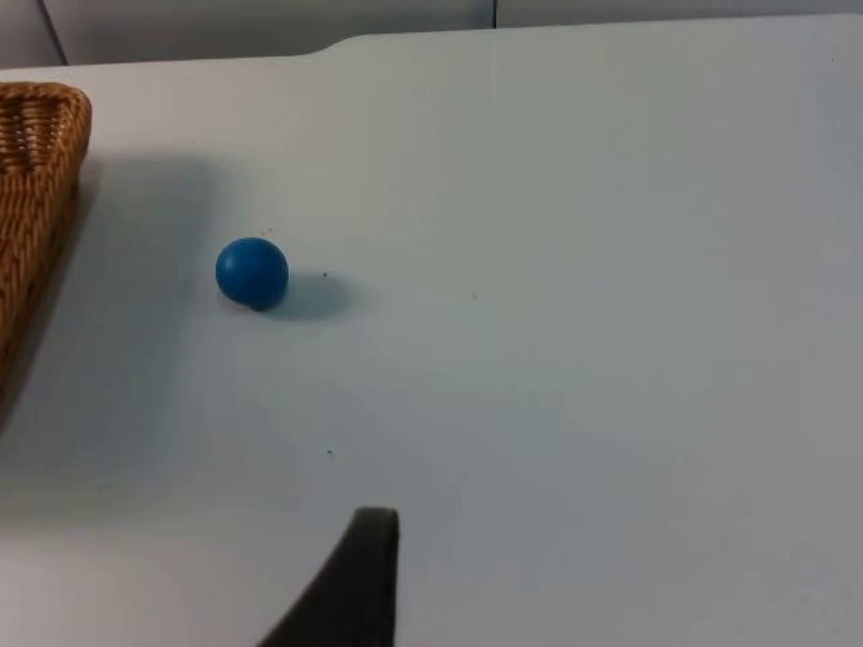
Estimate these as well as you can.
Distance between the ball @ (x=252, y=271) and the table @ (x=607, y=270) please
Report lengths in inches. 9 in
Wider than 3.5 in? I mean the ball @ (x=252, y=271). no
